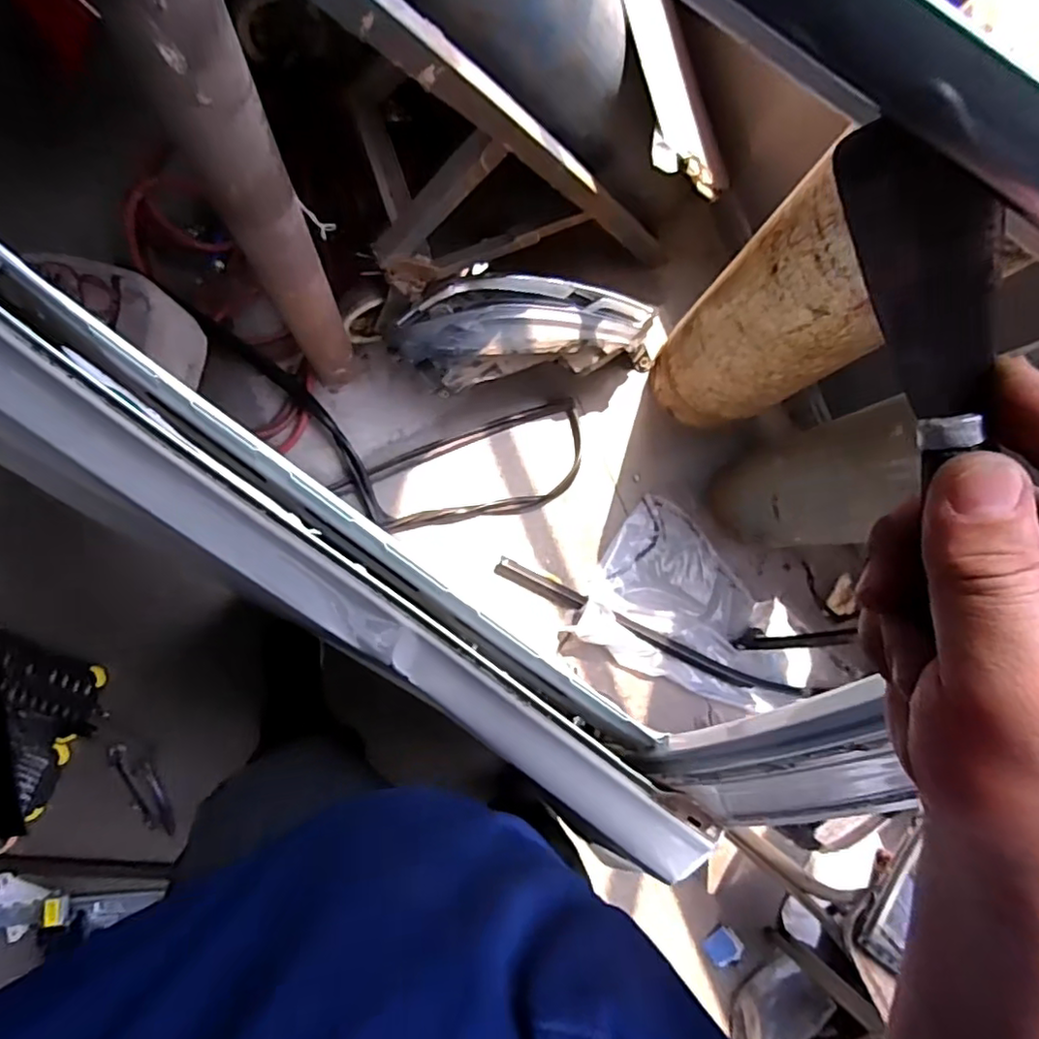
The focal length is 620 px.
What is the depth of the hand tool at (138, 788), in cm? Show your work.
Edges: (116, 742), (172, 836)
Actual size across the line of sight ≈ 22.0 cm
Size in the image = √((172 − 116)² + (836 − 742)²) = 109 px
Depth = focal length × actual size ÷ size in the image = 620 × 22.0 ÷ 109 = 125.1 cm
